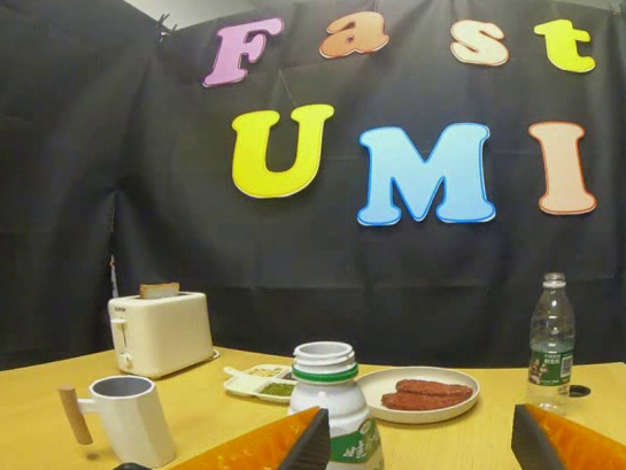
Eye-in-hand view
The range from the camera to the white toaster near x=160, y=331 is 0.689 m.
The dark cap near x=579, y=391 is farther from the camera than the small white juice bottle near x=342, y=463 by 0.254 m.
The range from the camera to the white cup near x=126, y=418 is 0.305 m.
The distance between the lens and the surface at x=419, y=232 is 0.867 m.
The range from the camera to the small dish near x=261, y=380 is 0.600 m.
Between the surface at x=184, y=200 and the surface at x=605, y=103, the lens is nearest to the surface at x=605, y=103.
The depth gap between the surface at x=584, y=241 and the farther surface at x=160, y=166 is 0.494 m.
